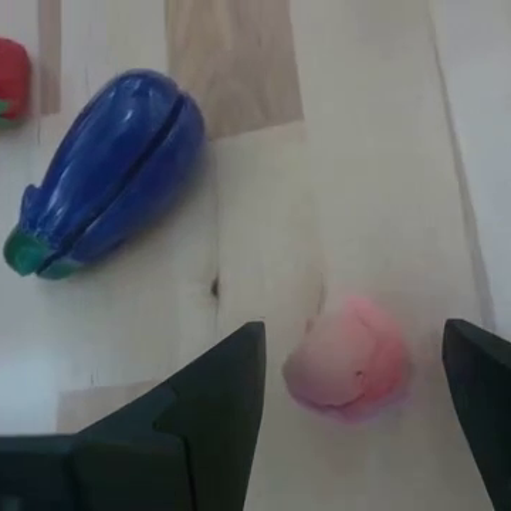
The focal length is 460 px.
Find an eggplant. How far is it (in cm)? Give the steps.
Location: (115, 169)
Opposite edges: (41, 277), (176, 87)
Apparent size = √((176 - 41)² + (277 - 87)²) = 233 px
Actual size ≈ 6.9 cm
Depth = focal length × actual size / apparent size = 460 × 6.9 / 233 = 13.6 cm
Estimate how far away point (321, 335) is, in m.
0.121
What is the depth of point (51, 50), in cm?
17.8
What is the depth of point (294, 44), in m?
0.153
